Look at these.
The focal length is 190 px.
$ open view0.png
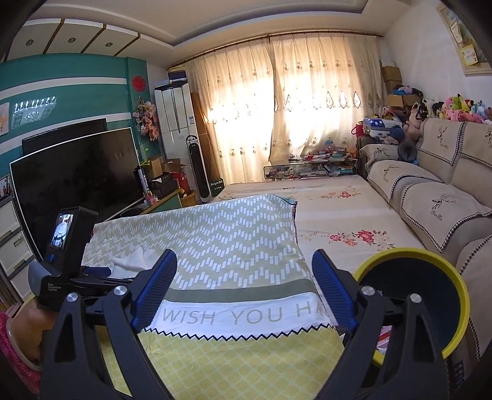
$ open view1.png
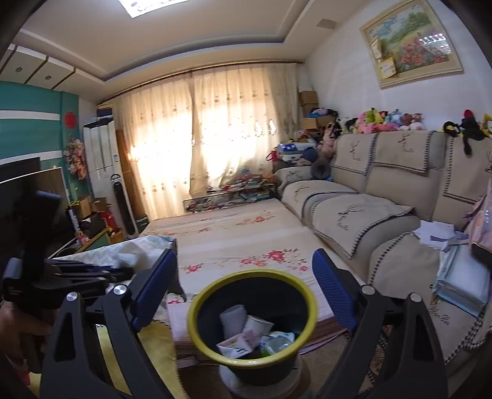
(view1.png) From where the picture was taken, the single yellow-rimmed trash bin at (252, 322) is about 0.3 metres away.
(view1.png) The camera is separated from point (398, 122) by 1.1 metres.
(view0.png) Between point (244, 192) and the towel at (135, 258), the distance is 1.9 metres.
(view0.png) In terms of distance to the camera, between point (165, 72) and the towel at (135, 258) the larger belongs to point (165, 72).
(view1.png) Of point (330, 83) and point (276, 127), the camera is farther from point (276, 127).
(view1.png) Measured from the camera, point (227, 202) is 2.6 metres away.
